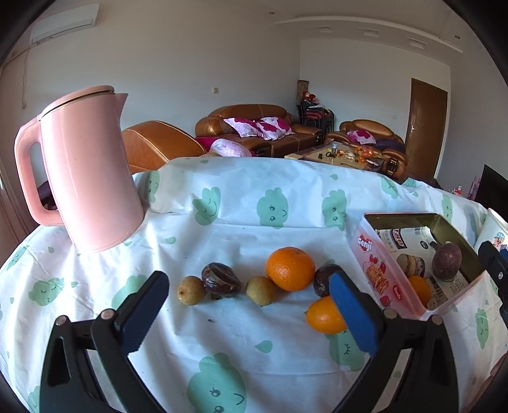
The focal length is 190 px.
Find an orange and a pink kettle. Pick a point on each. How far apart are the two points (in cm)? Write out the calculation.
Orange: at (290, 267), depth ≈ 16.4 cm
Pink kettle: at (104, 213), depth ≈ 20.7 cm
Gap across the image ≈ 23.2 cm
Depth gap = 20.7 − 16.4 = 4.3 cm
Straight-line distance = √(gap across the image² + depth gap²) = √(23.2² + 4.3²) = 23.6 cm
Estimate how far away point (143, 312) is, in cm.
7.1
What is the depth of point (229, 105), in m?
2.63
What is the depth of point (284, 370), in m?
0.11
